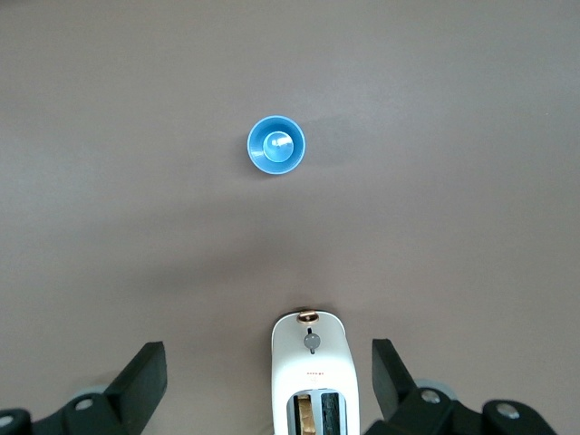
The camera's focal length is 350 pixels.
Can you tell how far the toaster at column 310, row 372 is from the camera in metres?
0.514
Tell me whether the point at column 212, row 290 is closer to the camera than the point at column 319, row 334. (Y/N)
N
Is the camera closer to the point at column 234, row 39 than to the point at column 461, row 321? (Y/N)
Y
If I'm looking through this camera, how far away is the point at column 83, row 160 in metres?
0.608
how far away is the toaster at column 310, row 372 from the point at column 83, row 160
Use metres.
0.518
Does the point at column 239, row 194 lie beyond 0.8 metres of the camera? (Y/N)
N
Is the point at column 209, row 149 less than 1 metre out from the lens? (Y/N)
Y
